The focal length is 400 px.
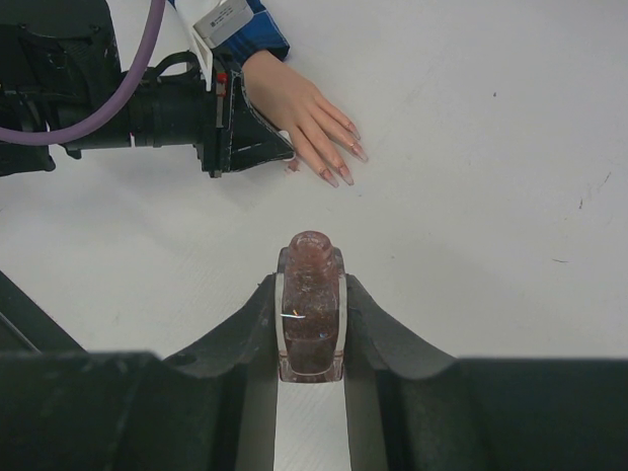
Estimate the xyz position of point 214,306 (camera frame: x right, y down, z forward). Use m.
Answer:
(-0.102, 0.072, 0.403)

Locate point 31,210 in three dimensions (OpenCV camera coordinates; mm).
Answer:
(-342, -31, 477)

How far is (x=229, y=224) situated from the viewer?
43.4 centimetres

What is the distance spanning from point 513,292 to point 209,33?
1.118ft

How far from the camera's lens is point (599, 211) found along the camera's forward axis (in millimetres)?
386

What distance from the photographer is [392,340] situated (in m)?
0.085

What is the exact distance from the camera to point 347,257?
40.3cm

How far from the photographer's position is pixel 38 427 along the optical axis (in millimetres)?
31

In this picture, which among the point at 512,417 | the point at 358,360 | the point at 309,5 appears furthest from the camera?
the point at 309,5

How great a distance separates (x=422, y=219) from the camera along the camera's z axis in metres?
0.408

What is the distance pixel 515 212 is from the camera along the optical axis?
0.397 meters

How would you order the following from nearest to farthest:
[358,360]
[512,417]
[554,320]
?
[512,417] < [358,360] < [554,320]

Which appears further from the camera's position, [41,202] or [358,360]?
[41,202]

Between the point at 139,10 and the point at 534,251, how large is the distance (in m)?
0.619

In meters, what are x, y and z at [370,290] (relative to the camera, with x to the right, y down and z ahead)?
(0.055, 0.054, 0.389)

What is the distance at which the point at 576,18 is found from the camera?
47.3 centimetres

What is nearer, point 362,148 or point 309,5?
point 362,148

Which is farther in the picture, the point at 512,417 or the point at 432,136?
the point at 432,136

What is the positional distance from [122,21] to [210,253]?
0.403 meters

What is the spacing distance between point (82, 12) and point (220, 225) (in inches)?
9.29

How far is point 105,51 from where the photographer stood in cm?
25.3

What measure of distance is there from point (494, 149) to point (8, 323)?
1.837 feet

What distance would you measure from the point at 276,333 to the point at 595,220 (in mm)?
397
